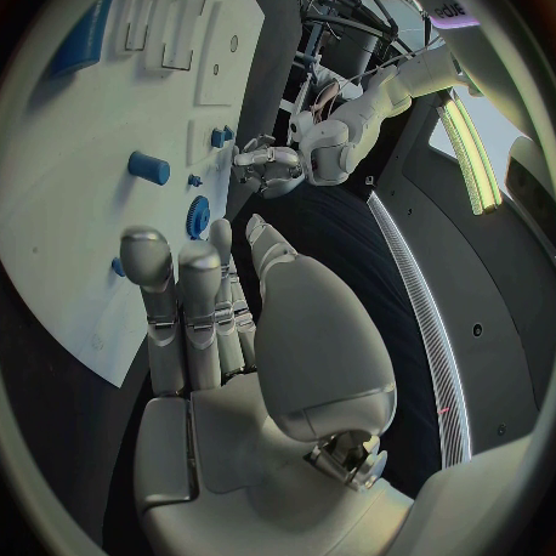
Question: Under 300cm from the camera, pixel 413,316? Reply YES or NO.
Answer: YES

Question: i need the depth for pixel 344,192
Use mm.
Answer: 2502mm

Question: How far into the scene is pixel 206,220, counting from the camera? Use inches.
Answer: 11.0in

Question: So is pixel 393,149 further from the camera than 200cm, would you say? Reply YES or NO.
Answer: YES

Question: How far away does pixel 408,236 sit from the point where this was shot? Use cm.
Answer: 187.0cm

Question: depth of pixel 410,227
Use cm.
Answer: 184.8cm

